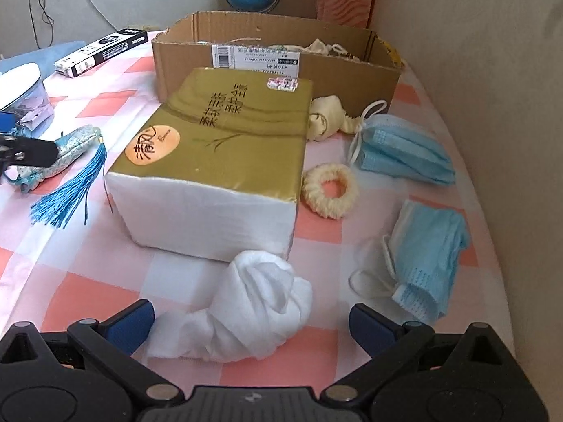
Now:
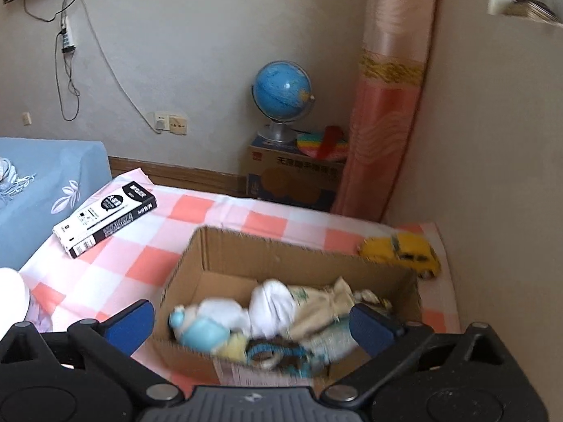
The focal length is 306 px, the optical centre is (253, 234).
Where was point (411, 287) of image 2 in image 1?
[374, 41]
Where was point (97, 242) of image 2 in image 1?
[97, 63]
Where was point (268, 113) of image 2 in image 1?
[239, 7]
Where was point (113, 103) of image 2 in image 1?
[86, 24]
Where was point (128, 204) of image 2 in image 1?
[123, 37]
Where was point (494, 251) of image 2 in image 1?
[444, 33]
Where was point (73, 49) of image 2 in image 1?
out of view
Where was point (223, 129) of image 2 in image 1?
hidden
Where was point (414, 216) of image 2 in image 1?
hidden
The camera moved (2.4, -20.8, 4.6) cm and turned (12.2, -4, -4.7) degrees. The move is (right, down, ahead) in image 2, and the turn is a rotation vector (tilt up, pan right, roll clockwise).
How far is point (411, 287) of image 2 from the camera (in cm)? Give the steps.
Same point in image 1: (374, 41)
Lens distortion: too large to triangulate
Depth ≈ 27.8 cm
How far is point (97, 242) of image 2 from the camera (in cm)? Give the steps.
Same point in image 1: (97, 63)
Lens distortion: too large to triangulate
Depth ≈ 39.3 cm
